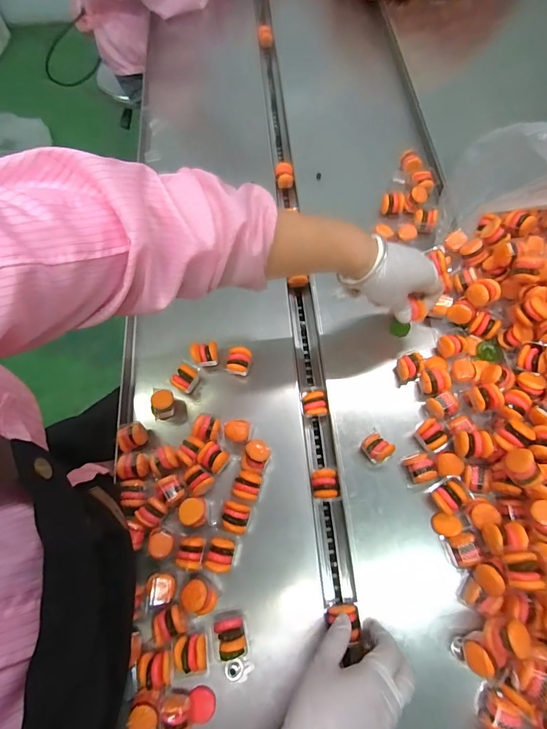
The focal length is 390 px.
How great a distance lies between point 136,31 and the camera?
36.84 inches

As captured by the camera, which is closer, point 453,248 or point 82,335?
point 453,248

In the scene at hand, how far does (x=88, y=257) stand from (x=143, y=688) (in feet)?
1.357

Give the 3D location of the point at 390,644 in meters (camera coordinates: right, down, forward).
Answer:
(0.108, 0.259, 0.360)

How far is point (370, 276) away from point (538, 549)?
307mm

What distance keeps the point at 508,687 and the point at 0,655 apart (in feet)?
1.431

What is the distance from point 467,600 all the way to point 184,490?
0.319 meters

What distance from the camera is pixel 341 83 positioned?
112.4 centimetres

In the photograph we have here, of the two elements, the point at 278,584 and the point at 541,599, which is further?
the point at 278,584

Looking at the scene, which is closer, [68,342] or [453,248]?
[453,248]

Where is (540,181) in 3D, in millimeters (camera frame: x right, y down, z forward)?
(352, -242, 514)

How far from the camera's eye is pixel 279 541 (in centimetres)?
71.8

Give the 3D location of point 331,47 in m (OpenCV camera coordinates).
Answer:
(0.159, -0.877, 1.077)

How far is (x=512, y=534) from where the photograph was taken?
38.7cm

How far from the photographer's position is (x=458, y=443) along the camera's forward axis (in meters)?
0.439

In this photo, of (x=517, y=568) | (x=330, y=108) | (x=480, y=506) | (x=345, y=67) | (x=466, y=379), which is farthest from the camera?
(x=330, y=108)

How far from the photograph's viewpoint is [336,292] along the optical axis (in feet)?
1.826

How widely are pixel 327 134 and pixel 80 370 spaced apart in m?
1.177

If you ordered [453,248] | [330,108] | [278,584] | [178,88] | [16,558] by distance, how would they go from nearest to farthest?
[16,558]
[453,248]
[278,584]
[178,88]
[330,108]

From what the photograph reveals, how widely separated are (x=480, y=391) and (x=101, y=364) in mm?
1325

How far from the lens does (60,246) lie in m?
0.254

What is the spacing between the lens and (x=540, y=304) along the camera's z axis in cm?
44.4

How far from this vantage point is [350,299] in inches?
21.87
